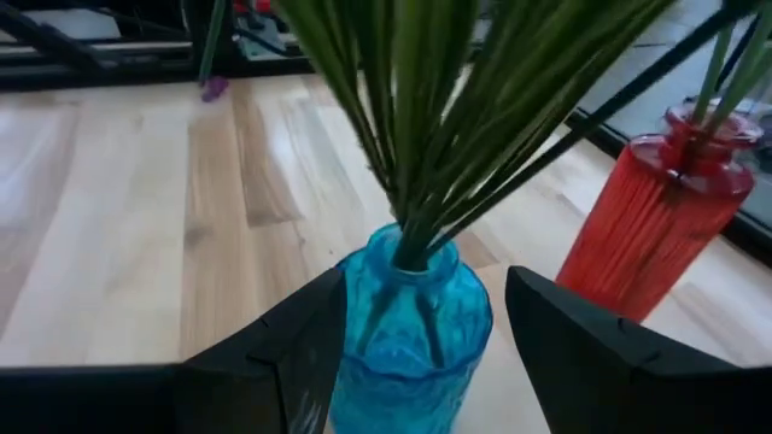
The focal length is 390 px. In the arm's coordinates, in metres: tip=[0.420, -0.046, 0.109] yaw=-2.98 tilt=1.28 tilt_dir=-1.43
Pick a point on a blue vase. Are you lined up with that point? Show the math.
Blue vase: pixel (411, 355)
Where the gripper would land if lowered straight down: (429, 286)
Offset right in the picture: about -0.003 m
Offset up in the picture: about -0.006 m
Picture right, in the arm's axes = (cos(yaw), sin(yaw)) = (cos(-2.98), sin(-2.98)) = (-0.987, -0.161)
Picture up, in the arm's axes = (-sin(yaw), cos(yaw)) = (0.161, -0.987)
Move = offset right * picture right + offset up * picture up = -0.003 * (-0.987, -0.161) + (-0.006) * (0.161, -0.987) = (0.002, 0.006) m
New position = tip + move = (0.420, -0.046) + (0.002, 0.006) = (0.422, -0.040) m
Distance to move = sqrt(0.002^2 + 0.006^2) = 0.006 m
Lined up (within 0.02 m)? 0.006 < 0.02, so yes
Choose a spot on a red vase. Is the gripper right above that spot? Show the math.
Red vase: pixel (679, 186)
Where the gripper would land if lowered straight down: (429, 286)
Offset right in the picture: about 0.113 m
Offset up in the picture: about 0.066 m
Picture right, in the arm's axes = (cos(yaw), sin(yaw)) = (cos(-2.98), sin(-2.98)) = (-0.987, -0.161)
Picture up, in the arm's axes = (-sin(yaw), cos(yaw)) = (0.161, -0.987)
Move = offset right * picture right + offset up * picture up = 0.113 * (-0.987, -0.161) + 0.066 * (0.161, -0.987) = (-0.101, -0.083) m
New position = tip + move = (0.420, -0.046) + (-0.101, -0.083) = (0.319, -0.129) m
Distance to move = sqrt((-0.101)^2 + (-0.083)^2) = 0.131 m
Lined up (within 0.02 m)? 0.131 >= 0.02, so no
